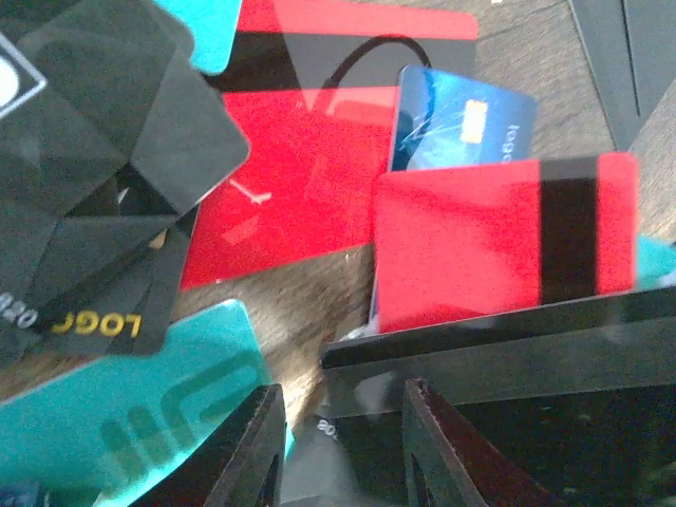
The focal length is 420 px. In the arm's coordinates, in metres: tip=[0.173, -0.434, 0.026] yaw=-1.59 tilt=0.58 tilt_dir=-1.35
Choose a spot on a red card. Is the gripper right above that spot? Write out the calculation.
Red card: pixel (493, 238)
Spot straight below the gripper: (311, 374)
Gap right in the picture ≈ 0.037 m
Gap up in the picture ≈ 0.036 m
Picture right, in the arm's axes = (cos(yaw), sin(yaw)) = (cos(-1.59), sin(-1.59)) = (-0.019, -1.000)
Picture up, in the arm's axes = (-sin(yaw), cos(yaw)) = (1.000, -0.019)
Move = gap right × picture right + gap up × picture up = 0.037 × (-0.019, -1.000) + 0.036 × (1.000, -0.019) = (0.035, -0.038) m
New position = tip + move = (0.173, -0.434) + (0.035, -0.038) = (0.208, -0.472) m
Length of the move = √(0.035² + (-0.038)²) = 0.052 m
Lined up (within 0.02 m)? 0.052 ≥ 0.02, so no
